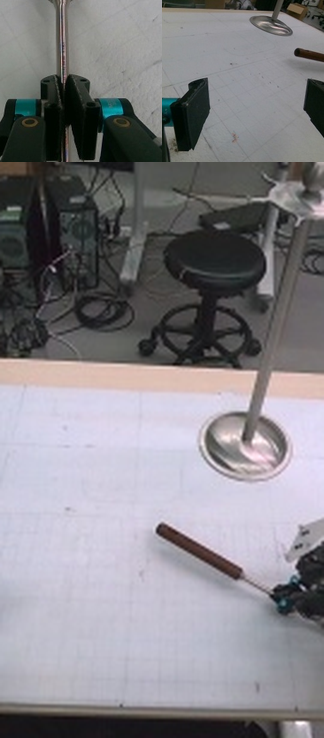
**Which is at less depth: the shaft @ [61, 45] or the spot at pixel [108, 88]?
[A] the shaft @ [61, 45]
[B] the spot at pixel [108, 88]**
A

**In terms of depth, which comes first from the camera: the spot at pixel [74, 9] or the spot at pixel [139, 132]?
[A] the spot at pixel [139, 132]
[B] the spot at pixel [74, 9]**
A

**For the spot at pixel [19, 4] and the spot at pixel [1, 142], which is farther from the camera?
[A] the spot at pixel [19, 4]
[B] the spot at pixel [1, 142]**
A

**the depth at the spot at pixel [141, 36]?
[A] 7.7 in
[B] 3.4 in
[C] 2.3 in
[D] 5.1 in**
D

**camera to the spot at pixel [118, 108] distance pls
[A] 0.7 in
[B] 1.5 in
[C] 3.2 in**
C

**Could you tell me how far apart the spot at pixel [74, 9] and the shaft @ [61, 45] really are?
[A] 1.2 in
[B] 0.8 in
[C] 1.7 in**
C

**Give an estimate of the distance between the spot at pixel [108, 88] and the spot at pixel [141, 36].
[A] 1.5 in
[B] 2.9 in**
A

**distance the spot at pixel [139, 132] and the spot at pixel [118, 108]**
0.6 in.

